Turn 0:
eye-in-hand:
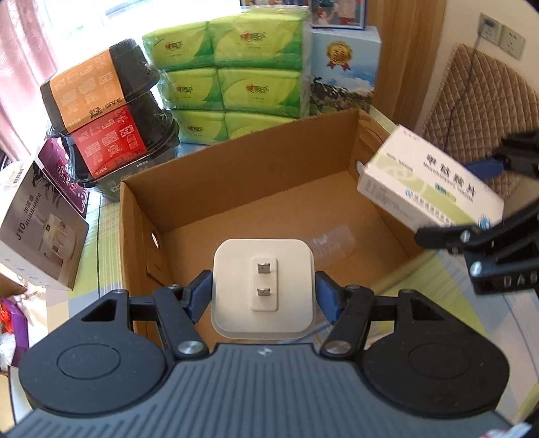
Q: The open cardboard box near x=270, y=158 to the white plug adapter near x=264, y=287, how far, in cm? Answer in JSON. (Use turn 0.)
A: {"value_cm": 23.1}
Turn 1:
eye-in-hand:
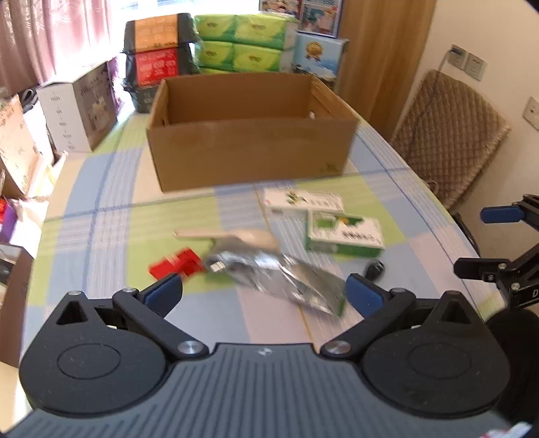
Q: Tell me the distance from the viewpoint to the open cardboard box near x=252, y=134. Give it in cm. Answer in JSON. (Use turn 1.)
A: {"value_cm": 35.5}
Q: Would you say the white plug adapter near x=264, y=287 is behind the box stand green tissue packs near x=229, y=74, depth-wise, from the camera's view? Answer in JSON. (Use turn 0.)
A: {"value": false}
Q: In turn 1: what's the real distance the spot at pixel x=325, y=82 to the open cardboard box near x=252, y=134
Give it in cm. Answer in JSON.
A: {"value_cm": 40.8}
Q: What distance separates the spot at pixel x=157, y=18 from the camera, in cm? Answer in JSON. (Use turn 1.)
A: {"value_cm": 40.5}
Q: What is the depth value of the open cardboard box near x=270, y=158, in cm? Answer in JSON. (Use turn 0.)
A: {"value_cm": 33.3}
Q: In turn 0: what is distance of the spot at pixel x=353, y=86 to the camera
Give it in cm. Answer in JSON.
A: {"value_cm": 40.4}
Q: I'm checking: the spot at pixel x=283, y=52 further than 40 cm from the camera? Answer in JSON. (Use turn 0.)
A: {"value": false}
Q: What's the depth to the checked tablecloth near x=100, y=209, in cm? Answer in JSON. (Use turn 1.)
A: {"value_cm": 37.0}
